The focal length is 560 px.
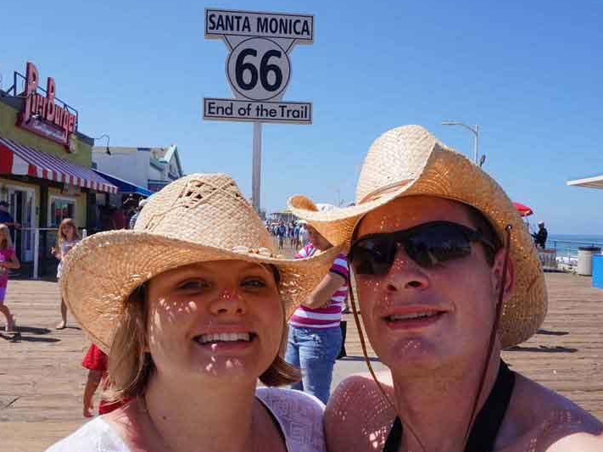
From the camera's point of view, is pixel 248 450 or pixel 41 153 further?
pixel 41 153

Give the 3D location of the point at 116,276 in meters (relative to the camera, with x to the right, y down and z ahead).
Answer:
(-0.57, 0.16, 1.75)

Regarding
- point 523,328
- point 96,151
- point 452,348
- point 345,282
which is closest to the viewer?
point 452,348

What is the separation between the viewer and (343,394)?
6.43 ft

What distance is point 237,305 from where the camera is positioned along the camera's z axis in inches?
60.7

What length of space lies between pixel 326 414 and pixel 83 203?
24598 millimetres

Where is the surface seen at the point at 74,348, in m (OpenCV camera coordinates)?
(-2.95, 1.59, 7.35)

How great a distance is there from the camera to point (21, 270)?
1561 centimetres

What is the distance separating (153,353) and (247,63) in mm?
3024

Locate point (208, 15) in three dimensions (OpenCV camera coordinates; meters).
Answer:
(-0.68, -1.53, 4.10)

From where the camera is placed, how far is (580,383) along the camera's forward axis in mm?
6138

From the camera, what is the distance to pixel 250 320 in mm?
1565

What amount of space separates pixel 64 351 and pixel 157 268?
627 cm

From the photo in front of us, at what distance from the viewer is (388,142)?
168 cm

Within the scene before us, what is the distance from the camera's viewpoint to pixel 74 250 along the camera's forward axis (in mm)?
1768

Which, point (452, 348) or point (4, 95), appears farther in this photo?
point (4, 95)

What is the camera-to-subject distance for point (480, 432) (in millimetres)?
1439

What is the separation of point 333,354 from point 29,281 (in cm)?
1231

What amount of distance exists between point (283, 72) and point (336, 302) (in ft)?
5.75

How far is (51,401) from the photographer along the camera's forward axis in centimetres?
521

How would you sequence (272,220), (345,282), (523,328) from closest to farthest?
(523,328)
(345,282)
(272,220)

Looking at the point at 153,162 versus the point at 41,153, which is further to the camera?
the point at 153,162

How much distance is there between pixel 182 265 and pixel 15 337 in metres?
7.32
